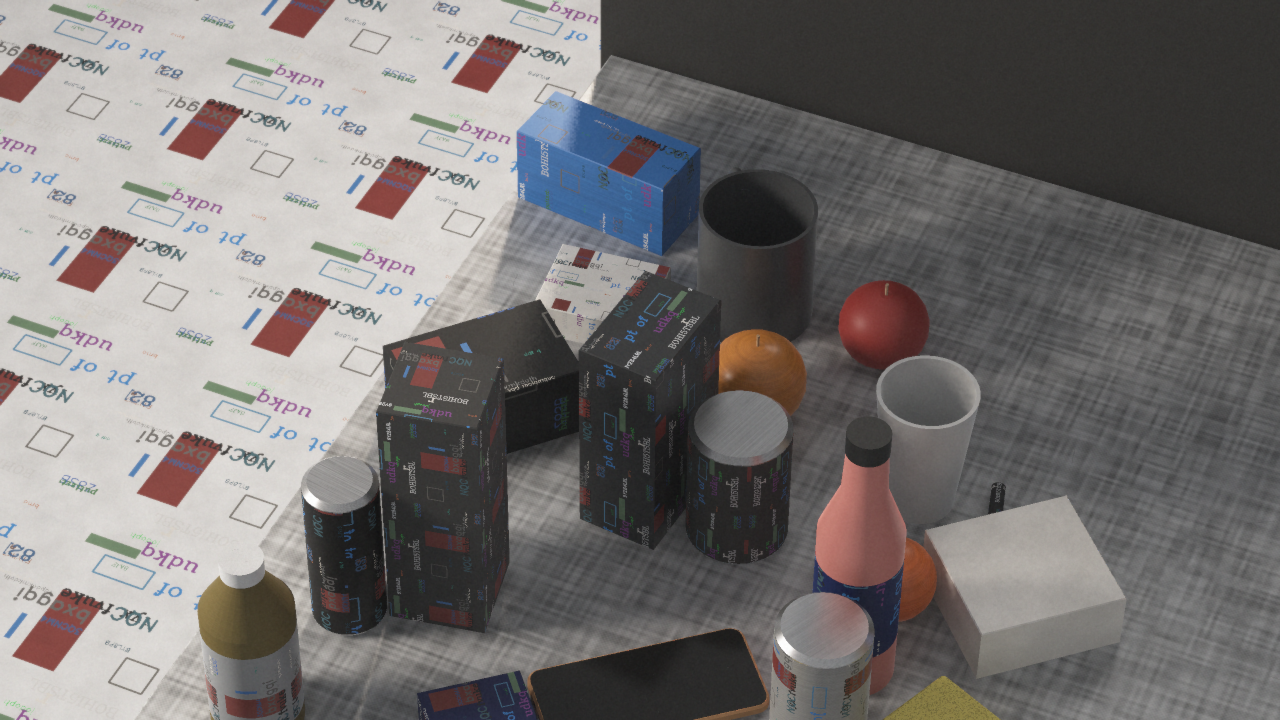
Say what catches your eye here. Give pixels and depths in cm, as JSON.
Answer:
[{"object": "bottle", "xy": [865, 540], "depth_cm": 224.9}]

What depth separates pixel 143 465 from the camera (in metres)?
3.732

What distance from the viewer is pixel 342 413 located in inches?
149.28

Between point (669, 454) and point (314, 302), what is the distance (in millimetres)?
1570

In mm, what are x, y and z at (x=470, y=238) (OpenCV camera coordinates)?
(-199, -143, 4000)

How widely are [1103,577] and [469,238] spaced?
173.5 centimetres

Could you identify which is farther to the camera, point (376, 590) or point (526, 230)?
point (526, 230)

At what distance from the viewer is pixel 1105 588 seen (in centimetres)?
236.4

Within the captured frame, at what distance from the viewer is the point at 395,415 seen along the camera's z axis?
2.258 m

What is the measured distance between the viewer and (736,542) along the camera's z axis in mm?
2419

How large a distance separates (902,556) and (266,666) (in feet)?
1.410

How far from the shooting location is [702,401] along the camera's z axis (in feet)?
7.967

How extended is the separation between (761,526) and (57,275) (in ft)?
5.669

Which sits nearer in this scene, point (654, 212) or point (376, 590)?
point (376, 590)

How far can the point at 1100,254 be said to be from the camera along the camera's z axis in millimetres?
2679

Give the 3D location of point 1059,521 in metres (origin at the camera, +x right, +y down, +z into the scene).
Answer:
(0.297, 0.114, 2.409)

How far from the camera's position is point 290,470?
3.728 m

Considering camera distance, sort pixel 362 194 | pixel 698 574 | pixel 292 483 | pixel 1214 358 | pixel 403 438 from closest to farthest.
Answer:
pixel 403 438 → pixel 698 574 → pixel 1214 358 → pixel 292 483 → pixel 362 194
